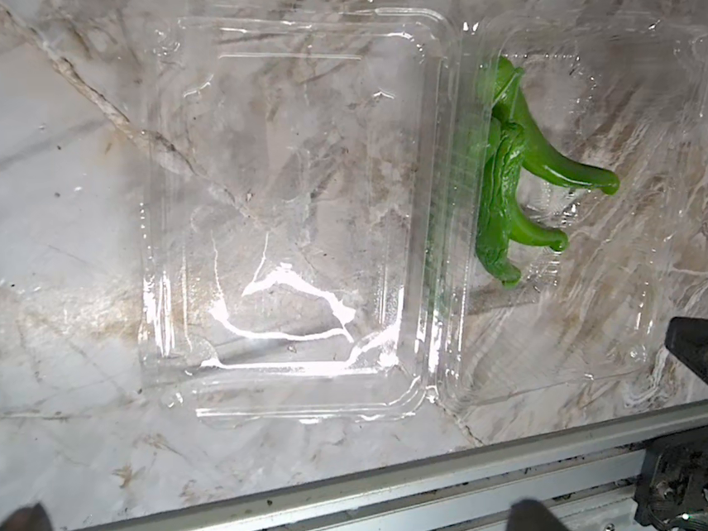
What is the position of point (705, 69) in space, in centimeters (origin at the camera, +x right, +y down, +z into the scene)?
(21.5, -11.6, 36.9)

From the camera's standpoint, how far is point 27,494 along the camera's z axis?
24.9 cm

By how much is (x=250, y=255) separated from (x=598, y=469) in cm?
32.4

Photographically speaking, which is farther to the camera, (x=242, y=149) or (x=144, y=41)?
(x=242, y=149)

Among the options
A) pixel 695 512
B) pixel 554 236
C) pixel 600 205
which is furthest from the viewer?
pixel 695 512

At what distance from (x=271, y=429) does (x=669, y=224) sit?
0.291m

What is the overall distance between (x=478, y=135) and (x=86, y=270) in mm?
204

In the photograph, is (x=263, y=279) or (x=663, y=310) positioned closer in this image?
(x=263, y=279)

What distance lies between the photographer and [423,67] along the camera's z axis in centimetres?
27.5

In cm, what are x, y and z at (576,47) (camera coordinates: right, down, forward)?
(12.0, -11.3, 31.6)

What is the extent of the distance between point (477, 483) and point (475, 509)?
0.66 inches

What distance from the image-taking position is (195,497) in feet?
0.960

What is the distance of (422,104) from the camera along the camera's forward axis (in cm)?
28.1

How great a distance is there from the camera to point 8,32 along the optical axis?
187 mm

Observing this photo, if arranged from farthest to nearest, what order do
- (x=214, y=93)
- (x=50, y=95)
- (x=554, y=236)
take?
(x=554, y=236)
(x=214, y=93)
(x=50, y=95)

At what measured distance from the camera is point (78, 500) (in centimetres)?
26.2

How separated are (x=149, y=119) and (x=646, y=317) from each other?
0.359 metres

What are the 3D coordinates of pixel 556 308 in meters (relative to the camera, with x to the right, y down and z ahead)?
(0.124, 0.023, 0.375)

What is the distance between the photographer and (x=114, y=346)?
9.66 inches

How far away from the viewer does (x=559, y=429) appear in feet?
1.366

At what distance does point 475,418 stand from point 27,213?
284mm

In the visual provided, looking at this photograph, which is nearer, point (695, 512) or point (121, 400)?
point (121, 400)

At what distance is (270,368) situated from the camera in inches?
11.37
